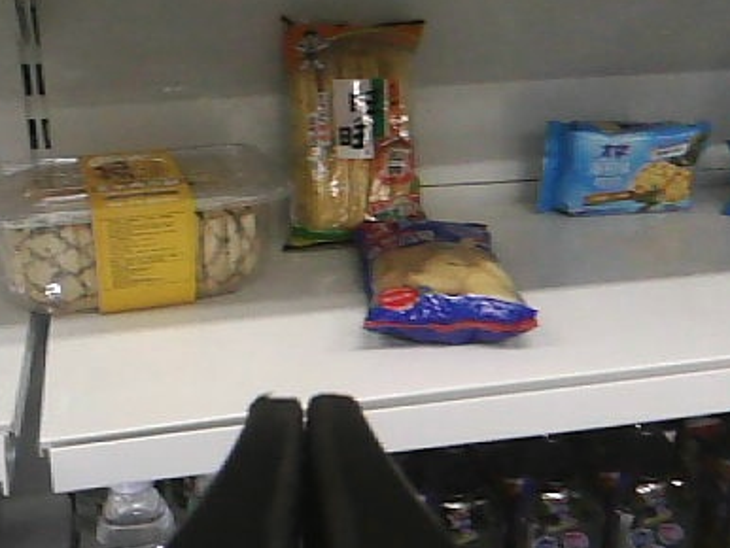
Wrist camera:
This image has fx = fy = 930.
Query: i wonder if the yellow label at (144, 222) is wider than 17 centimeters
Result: no
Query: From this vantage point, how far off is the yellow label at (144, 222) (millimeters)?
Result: approximately 662 millimeters
